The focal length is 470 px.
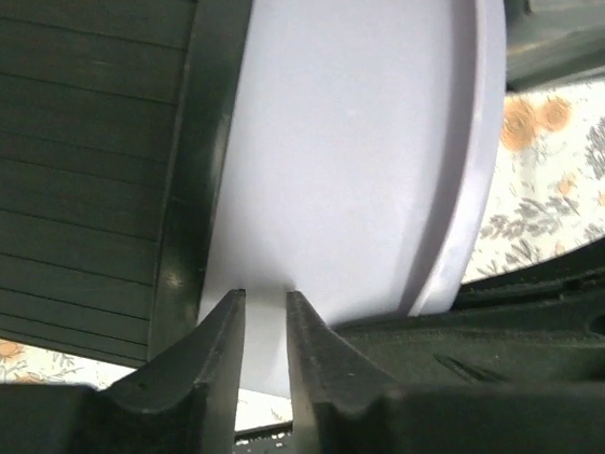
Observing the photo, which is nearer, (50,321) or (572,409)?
(572,409)

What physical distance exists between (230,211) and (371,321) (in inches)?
2.35

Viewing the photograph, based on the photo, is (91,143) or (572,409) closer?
(572,409)

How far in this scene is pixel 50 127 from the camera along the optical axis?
0.444 feet

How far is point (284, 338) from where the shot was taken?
0.155 metres

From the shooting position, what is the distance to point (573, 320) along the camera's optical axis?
0.130 metres

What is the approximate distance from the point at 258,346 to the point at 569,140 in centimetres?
40.9

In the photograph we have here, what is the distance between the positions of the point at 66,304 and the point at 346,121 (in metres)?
0.112

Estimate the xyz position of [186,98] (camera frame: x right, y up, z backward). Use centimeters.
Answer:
(-3.2, 3.5, -12.5)

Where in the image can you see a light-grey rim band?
[330,141]

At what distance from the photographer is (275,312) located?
149mm

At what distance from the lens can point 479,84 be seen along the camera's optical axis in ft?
0.434

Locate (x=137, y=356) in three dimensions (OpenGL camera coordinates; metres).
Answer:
(-0.060, -0.047, -0.162)

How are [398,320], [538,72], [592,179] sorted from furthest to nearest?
[592,179] → [538,72] → [398,320]

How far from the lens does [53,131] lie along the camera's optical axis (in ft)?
0.445

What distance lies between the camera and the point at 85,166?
0.138m

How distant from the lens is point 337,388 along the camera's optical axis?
75mm

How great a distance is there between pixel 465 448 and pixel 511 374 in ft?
0.419
